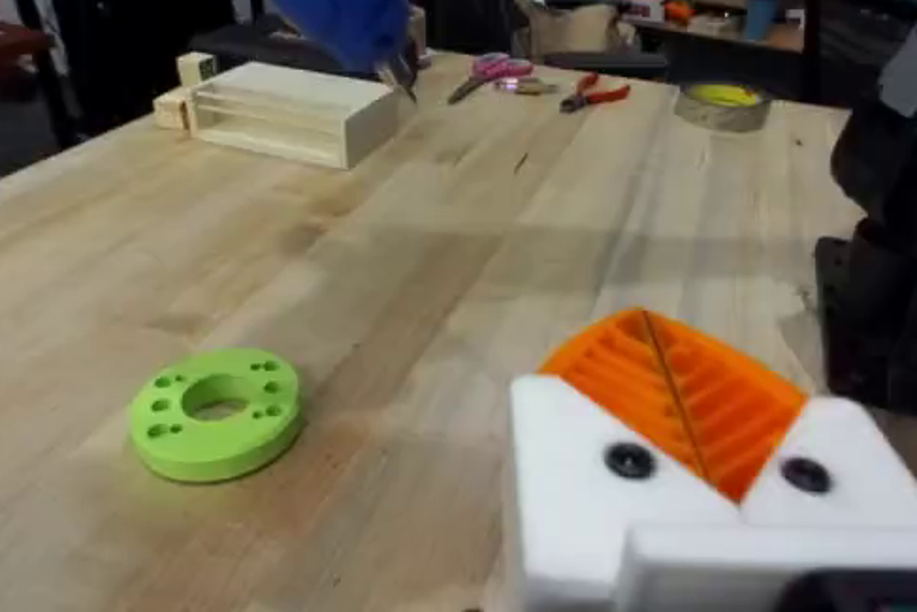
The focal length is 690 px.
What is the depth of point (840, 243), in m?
0.561
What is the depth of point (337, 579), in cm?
30.5
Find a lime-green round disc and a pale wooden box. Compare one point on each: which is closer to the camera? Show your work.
Lime-green round disc: pixel (196, 450), depth ~ 33.8 cm
Pale wooden box: pixel (319, 119), depth ~ 65.8 cm
Comparison: 33.8 < 65.8
Closer: lime-green round disc
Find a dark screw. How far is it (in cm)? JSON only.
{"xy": [627, 458], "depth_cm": 11.7}
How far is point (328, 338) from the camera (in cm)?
44.7
